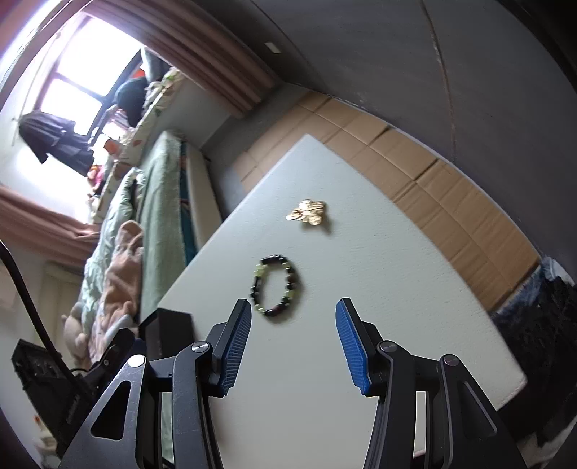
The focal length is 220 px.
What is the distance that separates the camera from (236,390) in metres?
0.220

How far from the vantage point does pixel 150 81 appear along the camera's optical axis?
3.673 ft

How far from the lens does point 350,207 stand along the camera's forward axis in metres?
0.203

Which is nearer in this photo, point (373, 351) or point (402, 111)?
point (373, 351)

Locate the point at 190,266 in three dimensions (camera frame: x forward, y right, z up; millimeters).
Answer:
(353, -174, -31)

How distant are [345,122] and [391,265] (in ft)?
2.942

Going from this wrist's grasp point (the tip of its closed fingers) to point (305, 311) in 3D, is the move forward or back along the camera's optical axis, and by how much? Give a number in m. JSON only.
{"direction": "forward", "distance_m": 0.074}

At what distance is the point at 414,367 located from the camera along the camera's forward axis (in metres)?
0.062

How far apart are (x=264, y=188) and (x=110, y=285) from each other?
22.31 inches

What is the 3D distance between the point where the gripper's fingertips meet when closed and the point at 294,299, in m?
0.085

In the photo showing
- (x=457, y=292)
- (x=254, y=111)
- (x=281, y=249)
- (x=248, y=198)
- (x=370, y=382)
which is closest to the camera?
(x=370, y=382)

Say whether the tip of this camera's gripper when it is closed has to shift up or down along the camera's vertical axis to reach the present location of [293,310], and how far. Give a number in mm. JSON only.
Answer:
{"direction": "down", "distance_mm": 24}

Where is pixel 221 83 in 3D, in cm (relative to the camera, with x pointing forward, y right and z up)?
(108.5, -45.3, 106.4)

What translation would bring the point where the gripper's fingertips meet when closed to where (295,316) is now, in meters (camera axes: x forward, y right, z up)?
(0.078, 0.002, -0.029)

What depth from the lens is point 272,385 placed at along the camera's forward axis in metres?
0.197

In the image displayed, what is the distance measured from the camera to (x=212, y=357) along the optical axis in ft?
0.241

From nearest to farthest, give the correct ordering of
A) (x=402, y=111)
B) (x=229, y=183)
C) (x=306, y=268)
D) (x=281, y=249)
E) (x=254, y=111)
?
(x=306, y=268) → (x=281, y=249) → (x=402, y=111) → (x=229, y=183) → (x=254, y=111)

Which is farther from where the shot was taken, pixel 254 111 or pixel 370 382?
pixel 254 111

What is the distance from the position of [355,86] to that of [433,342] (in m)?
0.890

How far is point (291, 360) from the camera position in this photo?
7.66 inches

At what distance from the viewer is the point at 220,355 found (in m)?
0.074

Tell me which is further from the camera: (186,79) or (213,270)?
(186,79)

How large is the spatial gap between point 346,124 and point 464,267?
2.410ft

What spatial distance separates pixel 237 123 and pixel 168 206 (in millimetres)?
1145

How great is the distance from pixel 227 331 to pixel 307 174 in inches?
8.20

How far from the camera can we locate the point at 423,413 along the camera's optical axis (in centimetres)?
11.1

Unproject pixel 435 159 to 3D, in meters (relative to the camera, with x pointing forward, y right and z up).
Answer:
(0.567, 0.463, 0.288)
